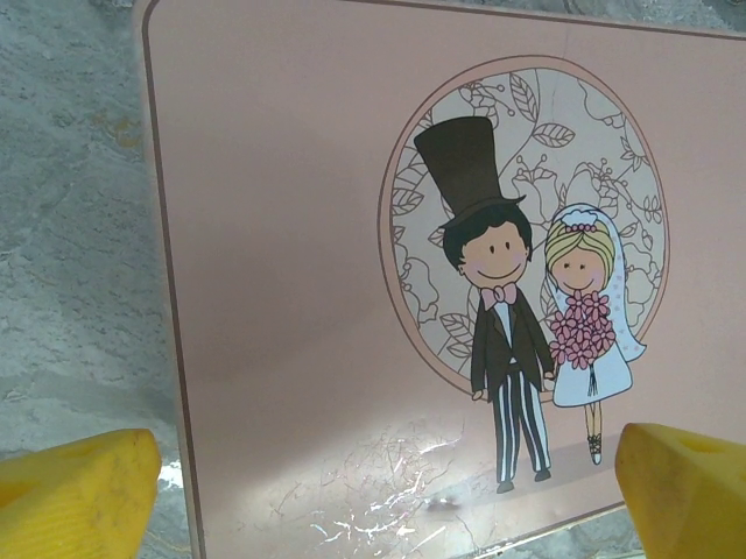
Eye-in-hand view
**Question:** Euclidean distance, fingertips → the cartoon couple located at x=487, y=245 in cm? Number only.
**Answer:** 7.9

